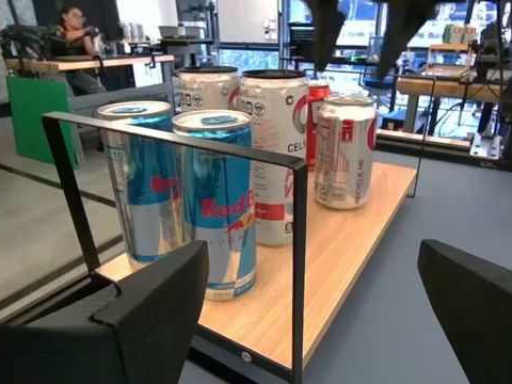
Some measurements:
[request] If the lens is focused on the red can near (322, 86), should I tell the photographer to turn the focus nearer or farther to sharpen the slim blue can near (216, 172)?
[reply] nearer
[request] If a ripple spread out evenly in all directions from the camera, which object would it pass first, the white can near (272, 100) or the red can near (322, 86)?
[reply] the white can
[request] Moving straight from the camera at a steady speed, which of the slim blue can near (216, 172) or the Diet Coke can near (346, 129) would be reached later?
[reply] the Diet Coke can
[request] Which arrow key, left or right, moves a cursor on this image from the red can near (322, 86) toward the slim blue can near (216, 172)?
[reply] left
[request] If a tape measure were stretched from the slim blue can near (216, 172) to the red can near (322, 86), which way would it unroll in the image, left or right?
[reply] right
